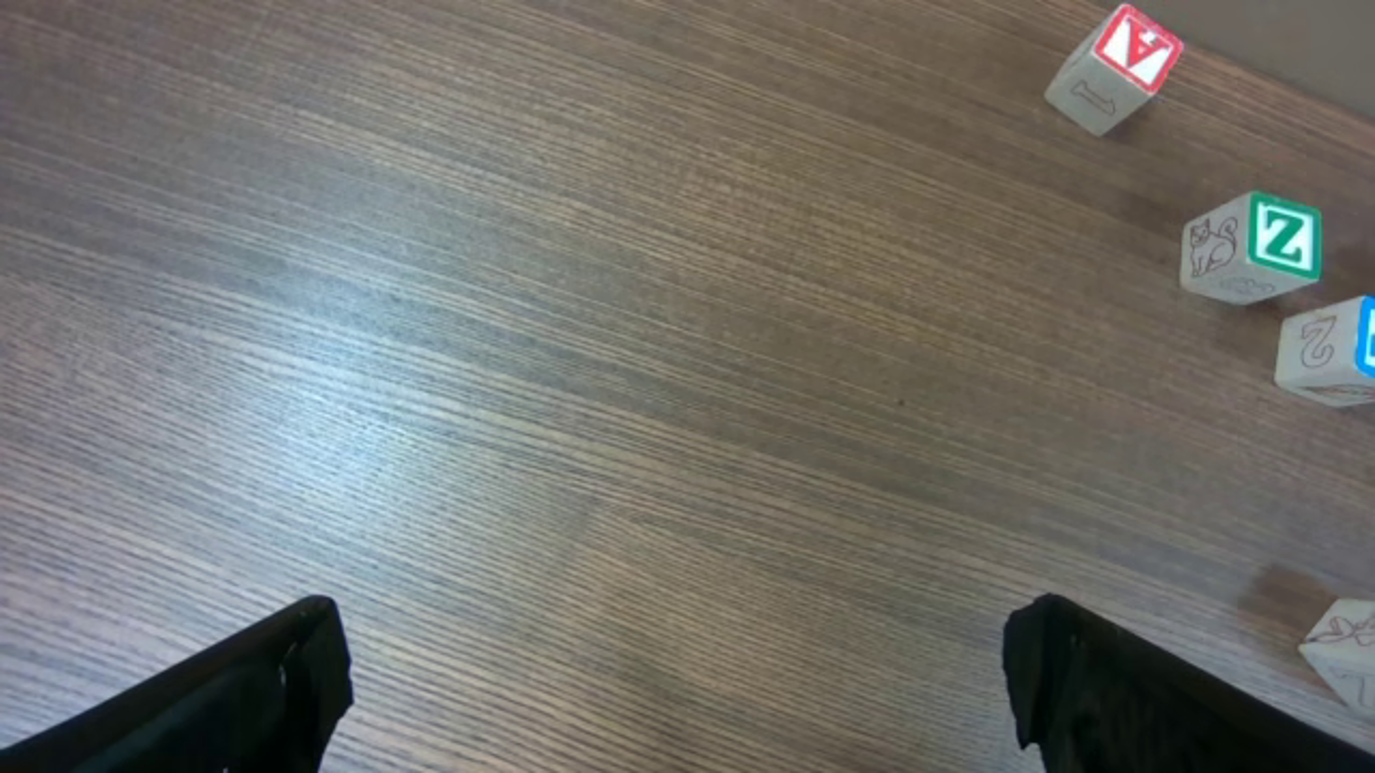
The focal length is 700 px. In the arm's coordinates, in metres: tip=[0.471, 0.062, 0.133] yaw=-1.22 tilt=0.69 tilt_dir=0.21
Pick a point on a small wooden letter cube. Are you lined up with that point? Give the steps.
Small wooden letter cube: at (1324, 363)
Spot straight below the gripper: (636, 582)
Error right in the image ≈ 0.258 m
Error up in the image ≈ 0.081 m
Image right, in the arm's axes = (cos(yaw), sin(yaw)) = (cos(-1.22), sin(-1.22)) = (0.344, -0.939)
Image up, in the arm's axes = (-sin(yaw), cos(yaw)) = (0.939, 0.344)
Move = error right * image right + error up * image up = 0.258 * (0.344, -0.939) + 0.081 * (0.939, 0.344) = (0.165, -0.214) m
Goal = tip + move = (0.471, 0.062) + (0.165, -0.214) = (0.636, -0.152) m
Length of the move = sqrt(0.165^2 + (-0.214)^2) = 0.270 m
Lined up (within 0.02 m)? 0.270 >= 0.02, so no
